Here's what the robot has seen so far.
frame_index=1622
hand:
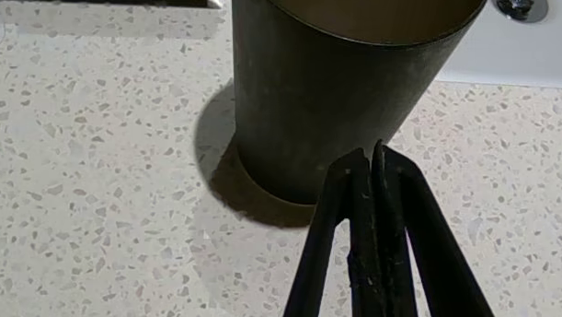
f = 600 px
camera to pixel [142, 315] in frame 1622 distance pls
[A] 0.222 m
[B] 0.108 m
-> [A]
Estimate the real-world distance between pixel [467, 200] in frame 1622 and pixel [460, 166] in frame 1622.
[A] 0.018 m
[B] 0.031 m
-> [A]
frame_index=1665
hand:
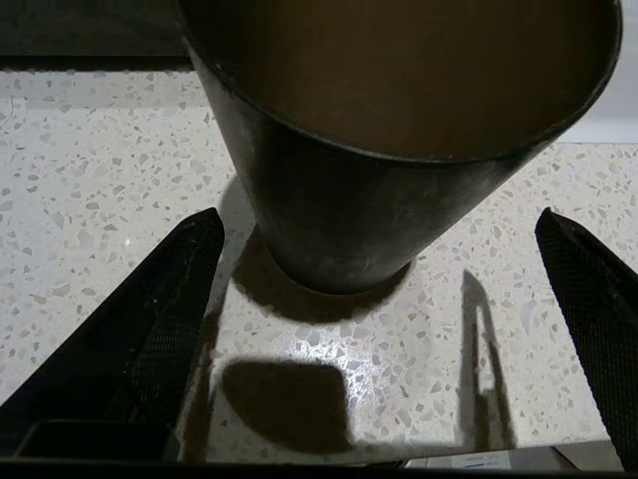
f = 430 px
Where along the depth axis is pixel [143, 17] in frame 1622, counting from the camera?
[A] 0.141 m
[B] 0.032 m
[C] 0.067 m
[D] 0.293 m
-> [D]
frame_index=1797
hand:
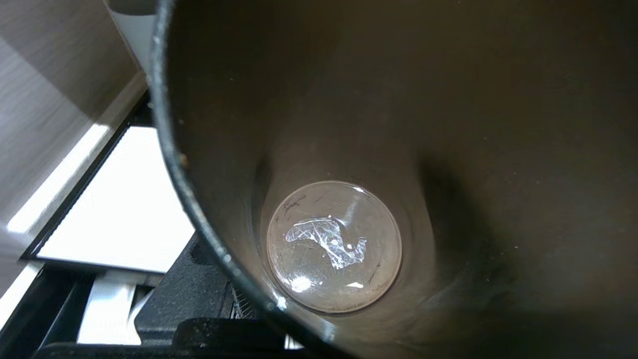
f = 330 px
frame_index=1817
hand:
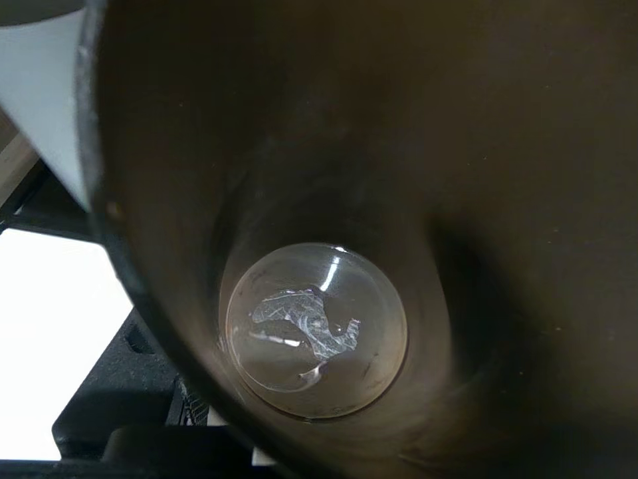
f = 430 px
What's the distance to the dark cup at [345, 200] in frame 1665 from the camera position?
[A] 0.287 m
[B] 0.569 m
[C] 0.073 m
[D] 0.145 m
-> [C]
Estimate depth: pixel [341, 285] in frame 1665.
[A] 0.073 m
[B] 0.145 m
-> [B]
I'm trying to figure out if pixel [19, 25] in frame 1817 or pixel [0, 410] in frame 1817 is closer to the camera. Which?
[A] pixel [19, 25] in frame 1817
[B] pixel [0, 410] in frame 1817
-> [A]
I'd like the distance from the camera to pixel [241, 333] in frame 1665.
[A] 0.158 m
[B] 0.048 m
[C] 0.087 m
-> [A]
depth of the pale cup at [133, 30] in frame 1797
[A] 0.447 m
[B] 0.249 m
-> [B]
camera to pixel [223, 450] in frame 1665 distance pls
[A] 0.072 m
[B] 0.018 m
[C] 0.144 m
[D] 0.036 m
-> [C]
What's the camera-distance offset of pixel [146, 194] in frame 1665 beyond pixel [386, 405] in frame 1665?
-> 0.024 m
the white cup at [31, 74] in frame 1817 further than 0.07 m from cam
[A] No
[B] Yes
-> [B]
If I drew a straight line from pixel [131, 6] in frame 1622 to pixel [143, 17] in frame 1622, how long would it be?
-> 0.008 m
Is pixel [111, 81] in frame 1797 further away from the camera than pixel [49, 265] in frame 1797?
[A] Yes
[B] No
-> [A]
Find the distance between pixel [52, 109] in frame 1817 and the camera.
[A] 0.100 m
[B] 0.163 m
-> [B]
